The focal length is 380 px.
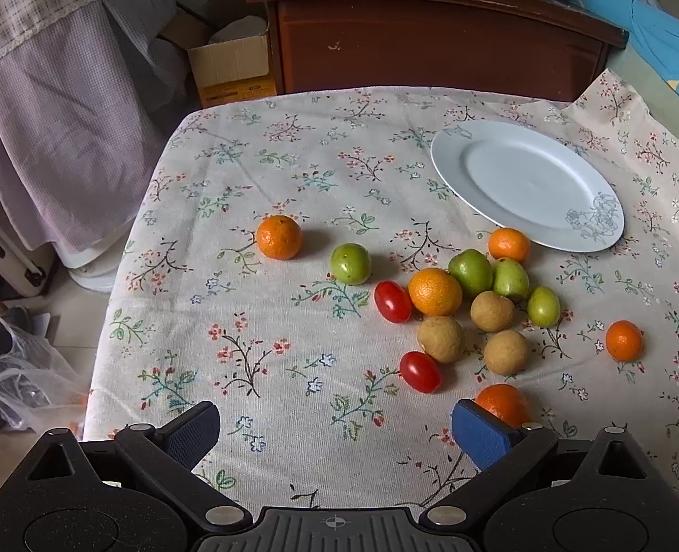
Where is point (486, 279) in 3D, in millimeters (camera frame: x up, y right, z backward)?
(-1, 97, -238)

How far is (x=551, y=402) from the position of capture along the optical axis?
0.653 feet

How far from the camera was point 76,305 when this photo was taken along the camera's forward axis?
2.163 feet

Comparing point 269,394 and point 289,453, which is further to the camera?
point 269,394

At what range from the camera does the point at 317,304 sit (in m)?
0.250

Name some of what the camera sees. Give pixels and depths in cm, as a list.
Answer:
- dark wooden cabinet [437, 33]: 38.1 cm

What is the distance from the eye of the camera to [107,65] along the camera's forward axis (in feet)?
1.299

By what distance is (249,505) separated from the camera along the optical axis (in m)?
0.167

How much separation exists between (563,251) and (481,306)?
0.119m

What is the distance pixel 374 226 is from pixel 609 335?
0.198 m

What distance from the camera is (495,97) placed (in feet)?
1.459

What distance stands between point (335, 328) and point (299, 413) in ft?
0.198

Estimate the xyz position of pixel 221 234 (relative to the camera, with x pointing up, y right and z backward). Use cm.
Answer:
(3.5, -9.5, -29.5)

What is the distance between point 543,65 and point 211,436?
1.807ft

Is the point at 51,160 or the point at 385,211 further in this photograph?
the point at 51,160

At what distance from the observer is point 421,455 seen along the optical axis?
0.184 meters

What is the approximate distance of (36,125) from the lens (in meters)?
0.395

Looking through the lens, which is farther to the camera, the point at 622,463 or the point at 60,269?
the point at 60,269
